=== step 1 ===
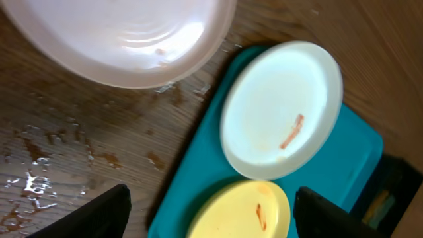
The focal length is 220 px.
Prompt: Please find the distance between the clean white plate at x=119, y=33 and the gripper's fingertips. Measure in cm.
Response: 16.7

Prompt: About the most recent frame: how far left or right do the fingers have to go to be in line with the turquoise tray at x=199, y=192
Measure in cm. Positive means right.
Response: -1.7

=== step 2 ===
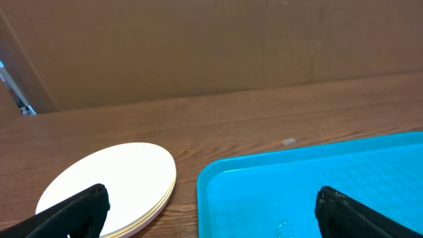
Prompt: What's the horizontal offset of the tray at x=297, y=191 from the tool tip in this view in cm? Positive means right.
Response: +11.7

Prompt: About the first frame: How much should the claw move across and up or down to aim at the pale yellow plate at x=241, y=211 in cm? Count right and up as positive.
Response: [+4.4, -19.3]

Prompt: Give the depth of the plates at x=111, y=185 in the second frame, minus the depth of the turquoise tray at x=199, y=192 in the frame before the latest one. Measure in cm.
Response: 4.9

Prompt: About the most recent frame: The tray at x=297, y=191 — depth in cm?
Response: 29.4

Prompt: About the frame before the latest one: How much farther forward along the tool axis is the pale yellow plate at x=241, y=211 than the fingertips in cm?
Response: 15.6

